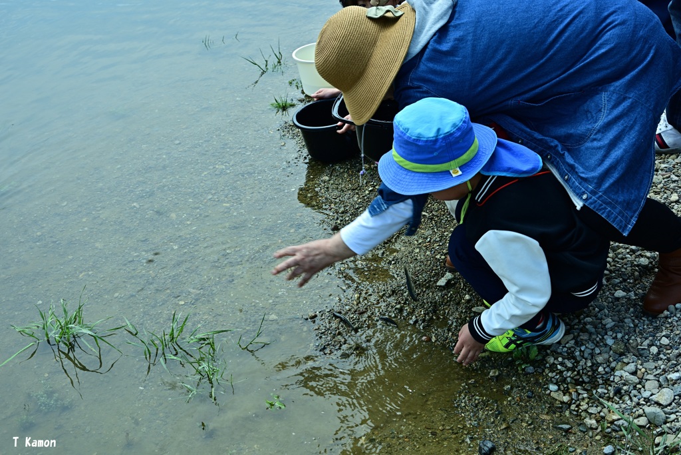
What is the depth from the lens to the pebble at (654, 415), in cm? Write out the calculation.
Edge pixels: (645, 416), (666, 416)
Real size across the line of sight: about 6.9 cm
Size in pixels = 666 - 645 = 21 px
Focal length: about 600 px
Distance from the camera = focal length * real size / size in pixels = 600 * 6.9 / 21 = 197.1 cm
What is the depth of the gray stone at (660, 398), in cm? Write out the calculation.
Edge pixels: (655, 402), (672, 390)
Real size across the line of sight: about 7.2 cm
Size in pixels = sqrt((672 - 655)^2 + (402 - 390)^2) = 21 px
Distance from the camera = focal length * real size / size in pixels = 600 * 7.2 / 21 = 205.7 cm
